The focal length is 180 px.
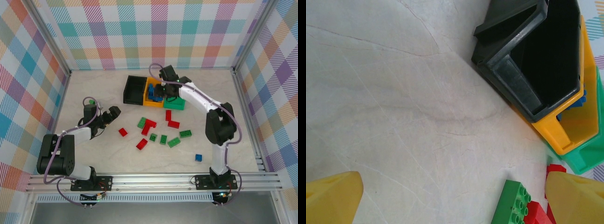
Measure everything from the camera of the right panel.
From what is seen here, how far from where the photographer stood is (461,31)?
7.63 inches

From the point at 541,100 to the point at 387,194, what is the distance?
191mm

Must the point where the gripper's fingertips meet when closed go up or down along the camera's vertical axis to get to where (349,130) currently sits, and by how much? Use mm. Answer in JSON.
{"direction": "up", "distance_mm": 24}

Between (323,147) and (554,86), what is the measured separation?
243 millimetres

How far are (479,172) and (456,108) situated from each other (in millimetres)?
74

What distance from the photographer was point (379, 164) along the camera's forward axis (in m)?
0.12

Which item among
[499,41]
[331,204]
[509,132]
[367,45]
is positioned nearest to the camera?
[331,204]

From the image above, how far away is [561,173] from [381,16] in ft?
0.49

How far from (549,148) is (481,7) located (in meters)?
0.28

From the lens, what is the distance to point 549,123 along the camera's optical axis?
241 mm

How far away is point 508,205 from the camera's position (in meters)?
0.21

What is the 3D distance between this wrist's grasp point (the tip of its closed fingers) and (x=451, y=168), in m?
0.08

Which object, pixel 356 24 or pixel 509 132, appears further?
pixel 509 132

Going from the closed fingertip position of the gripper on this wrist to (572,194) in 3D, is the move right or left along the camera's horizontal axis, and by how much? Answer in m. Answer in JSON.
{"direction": "right", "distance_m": 0.048}

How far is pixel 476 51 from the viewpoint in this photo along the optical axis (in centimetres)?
20.0

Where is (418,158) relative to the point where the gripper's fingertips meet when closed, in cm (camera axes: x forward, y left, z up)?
(5.1, 2.7, -0.1)

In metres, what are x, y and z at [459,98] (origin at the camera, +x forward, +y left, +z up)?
(0.183, -0.008, 0.013)

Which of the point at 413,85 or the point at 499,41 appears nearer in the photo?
the point at 413,85

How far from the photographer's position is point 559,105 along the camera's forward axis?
0.729 feet

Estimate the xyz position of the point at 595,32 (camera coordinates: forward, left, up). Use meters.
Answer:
(0.494, -0.389, 0.218)

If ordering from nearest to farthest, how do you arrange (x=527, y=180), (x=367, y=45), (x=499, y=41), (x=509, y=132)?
(x=367, y=45) → (x=499, y=41) → (x=509, y=132) → (x=527, y=180)

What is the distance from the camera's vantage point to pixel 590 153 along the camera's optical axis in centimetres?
37.3

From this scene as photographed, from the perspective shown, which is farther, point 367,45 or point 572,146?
point 572,146

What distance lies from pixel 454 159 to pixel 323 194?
0.12m

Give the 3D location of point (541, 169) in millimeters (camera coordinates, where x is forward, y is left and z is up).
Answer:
(315, -155, -98)

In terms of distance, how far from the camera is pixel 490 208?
20.4 cm

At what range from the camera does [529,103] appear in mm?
211
